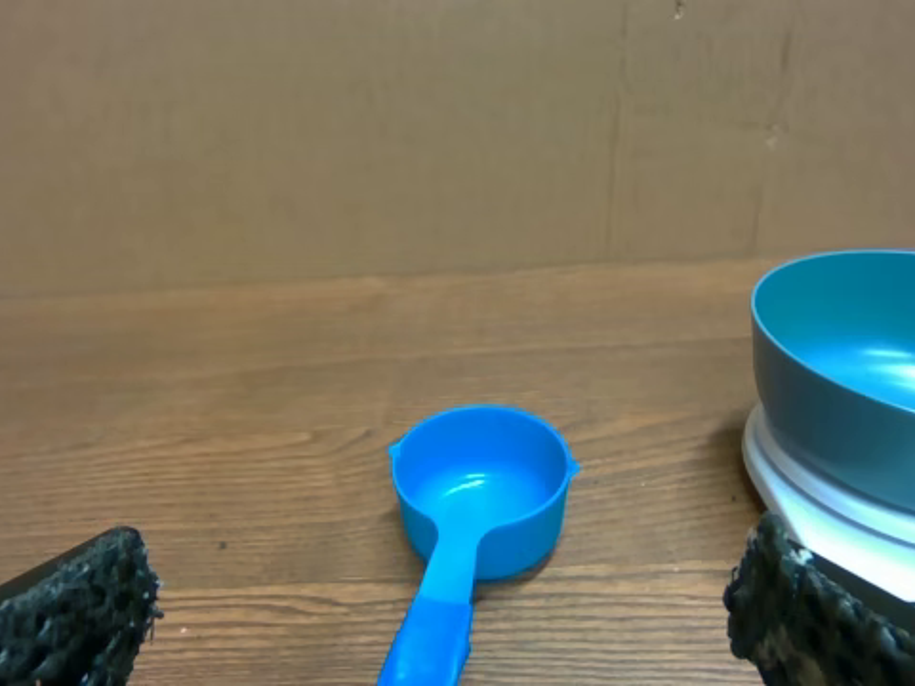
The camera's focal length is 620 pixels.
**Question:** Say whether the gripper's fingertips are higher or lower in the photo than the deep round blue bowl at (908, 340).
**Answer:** lower

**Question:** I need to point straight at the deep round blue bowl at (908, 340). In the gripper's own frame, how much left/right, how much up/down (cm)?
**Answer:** 25.7 right; 7.9 down

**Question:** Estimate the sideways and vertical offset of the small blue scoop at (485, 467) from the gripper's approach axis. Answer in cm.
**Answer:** 1.6 right; 14.0 down

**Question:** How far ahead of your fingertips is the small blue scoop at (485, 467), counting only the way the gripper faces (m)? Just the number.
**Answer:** 0.207

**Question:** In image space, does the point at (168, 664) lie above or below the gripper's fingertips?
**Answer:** below

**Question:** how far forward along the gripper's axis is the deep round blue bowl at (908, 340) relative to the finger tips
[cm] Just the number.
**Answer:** 24.4

